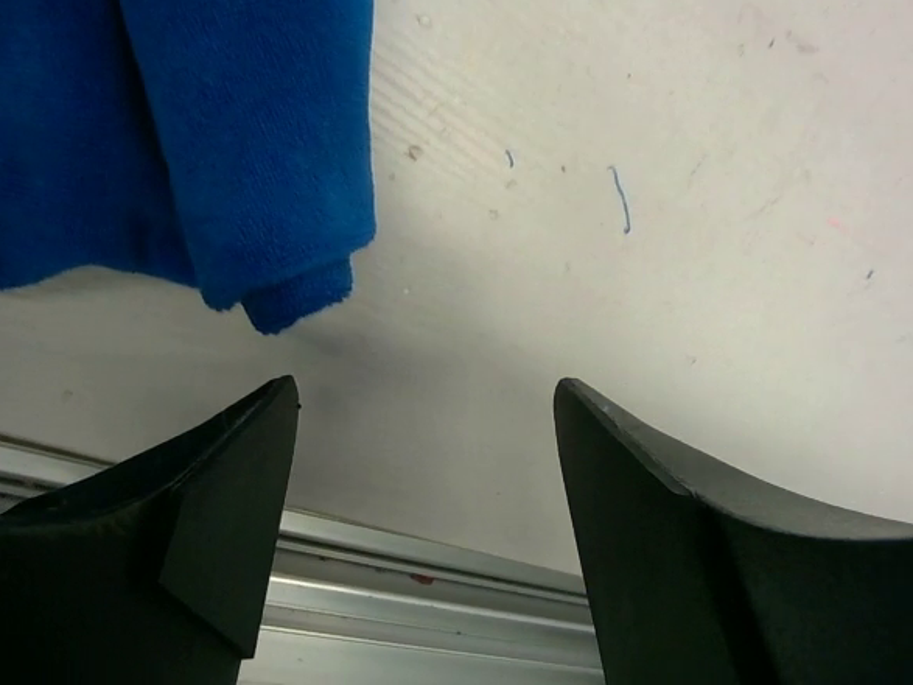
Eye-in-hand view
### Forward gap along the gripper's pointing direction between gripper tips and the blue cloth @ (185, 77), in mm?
20

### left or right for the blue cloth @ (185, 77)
left

